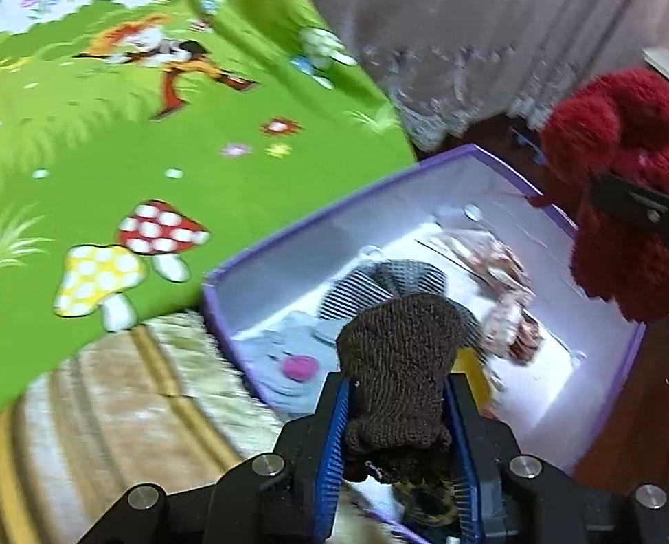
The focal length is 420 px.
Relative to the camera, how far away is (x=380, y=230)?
0.395 m

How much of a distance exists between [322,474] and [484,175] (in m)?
0.384

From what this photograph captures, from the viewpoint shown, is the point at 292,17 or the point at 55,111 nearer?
the point at 55,111

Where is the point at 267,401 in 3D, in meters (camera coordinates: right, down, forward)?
(-0.036, 0.066, 0.211)

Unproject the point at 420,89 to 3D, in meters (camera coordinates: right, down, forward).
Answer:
(0.216, -0.486, 1.040)

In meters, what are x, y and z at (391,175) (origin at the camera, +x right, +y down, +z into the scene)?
(0.045, -0.078, 0.336)

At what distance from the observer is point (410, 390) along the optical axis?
0.330 ft

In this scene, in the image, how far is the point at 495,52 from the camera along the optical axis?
106.0cm

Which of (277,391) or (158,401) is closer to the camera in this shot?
(158,401)

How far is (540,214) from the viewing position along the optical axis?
0.377 metres

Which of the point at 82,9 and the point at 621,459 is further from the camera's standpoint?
the point at 621,459

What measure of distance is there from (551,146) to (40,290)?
0.302 metres

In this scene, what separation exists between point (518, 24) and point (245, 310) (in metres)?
1.202

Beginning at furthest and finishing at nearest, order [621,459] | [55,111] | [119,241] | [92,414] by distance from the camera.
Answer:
[621,459] → [55,111] → [119,241] → [92,414]

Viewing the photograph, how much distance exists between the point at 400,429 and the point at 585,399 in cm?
29.6

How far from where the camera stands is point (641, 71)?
14.5 centimetres

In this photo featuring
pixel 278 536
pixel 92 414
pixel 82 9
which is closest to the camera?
pixel 278 536

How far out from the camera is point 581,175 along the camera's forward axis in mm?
165

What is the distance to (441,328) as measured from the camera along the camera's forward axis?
0.115m

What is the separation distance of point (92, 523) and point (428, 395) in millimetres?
118

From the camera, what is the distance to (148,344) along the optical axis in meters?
0.199

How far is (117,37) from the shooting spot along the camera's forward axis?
0.424 m

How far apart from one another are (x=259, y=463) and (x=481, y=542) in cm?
4.6
